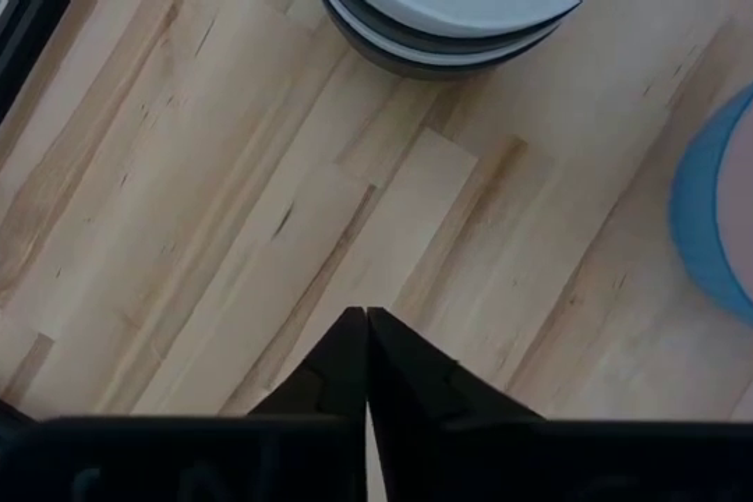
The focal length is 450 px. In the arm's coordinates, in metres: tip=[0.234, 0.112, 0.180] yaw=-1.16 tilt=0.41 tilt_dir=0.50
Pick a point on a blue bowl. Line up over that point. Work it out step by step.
Blue bowl: pixel (692, 207)
Where the gripper would land: (359, 300)
Gap right in the picture ≈ 0.188 m
Gap up in the picture ≈ 0.053 m
Picture right, in the arm's axes = (cos(yaw), sin(yaw)) = (cos(-1.16), sin(-1.16)) = (0.399, -0.917)
Picture up, in the arm's axes = (-sin(yaw), cos(yaw)) = (0.917, 0.399)
Move = gap right · picture right + gap up · picture up = 0.188 · (0.399, -0.917) + 0.053 · (0.917, 0.399) = (0.124, -0.151) m
New position = tip + move = (0.234, 0.112) + (0.124, -0.151) = (0.358, -0.039) m
Length of the move = √(0.124² + (-0.151)²) = 0.195 m
Already lined up (within 0.02 m)? 0.195 ≥ 0.02, so no
